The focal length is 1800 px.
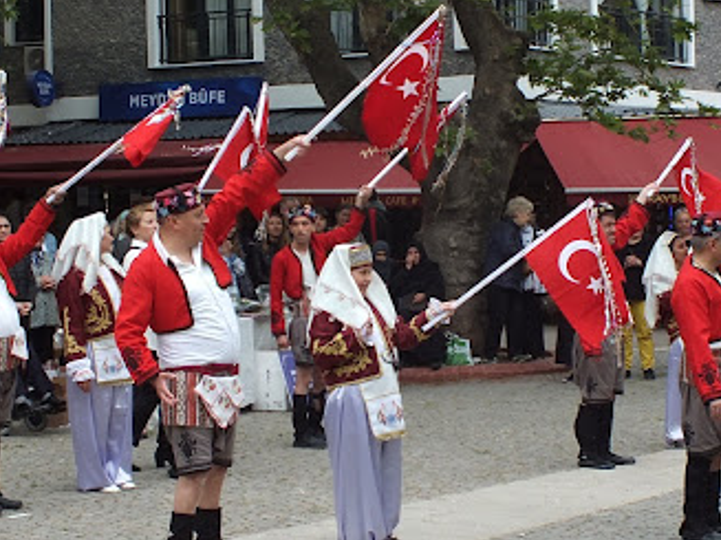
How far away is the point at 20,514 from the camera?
37.0 ft

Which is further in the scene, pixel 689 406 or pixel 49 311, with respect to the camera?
pixel 49 311

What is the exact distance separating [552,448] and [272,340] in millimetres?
4486

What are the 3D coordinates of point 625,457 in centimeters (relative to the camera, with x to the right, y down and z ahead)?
(198, 140, 1344)

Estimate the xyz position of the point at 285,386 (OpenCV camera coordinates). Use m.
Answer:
(-0.72, 1.13, 17.35)

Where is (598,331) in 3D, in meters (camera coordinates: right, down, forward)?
(1.42, 0.37, 10.71)

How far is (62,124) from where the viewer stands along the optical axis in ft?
103

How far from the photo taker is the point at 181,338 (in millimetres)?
8689

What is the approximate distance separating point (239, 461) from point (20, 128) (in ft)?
63.6

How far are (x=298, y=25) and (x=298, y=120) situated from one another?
29.4ft

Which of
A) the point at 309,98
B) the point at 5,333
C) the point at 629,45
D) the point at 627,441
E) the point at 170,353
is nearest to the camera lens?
the point at 170,353

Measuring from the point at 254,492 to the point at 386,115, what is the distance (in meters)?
2.70

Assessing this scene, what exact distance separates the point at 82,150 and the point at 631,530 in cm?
2068

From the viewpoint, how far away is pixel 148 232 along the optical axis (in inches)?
464

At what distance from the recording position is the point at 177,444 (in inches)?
342

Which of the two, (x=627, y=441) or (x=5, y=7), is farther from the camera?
(x=5, y=7)

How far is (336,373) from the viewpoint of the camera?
9.57 metres

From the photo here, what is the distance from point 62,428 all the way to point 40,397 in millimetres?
509

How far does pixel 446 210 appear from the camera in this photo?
68.8ft

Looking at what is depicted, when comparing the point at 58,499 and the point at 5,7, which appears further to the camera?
the point at 5,7

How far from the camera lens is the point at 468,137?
20.6 metres

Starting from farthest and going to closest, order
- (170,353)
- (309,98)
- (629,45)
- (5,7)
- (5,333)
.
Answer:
(309,98) > (5,7) > (629,45) > (5,333) > (170,353)

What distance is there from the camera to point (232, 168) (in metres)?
11.4
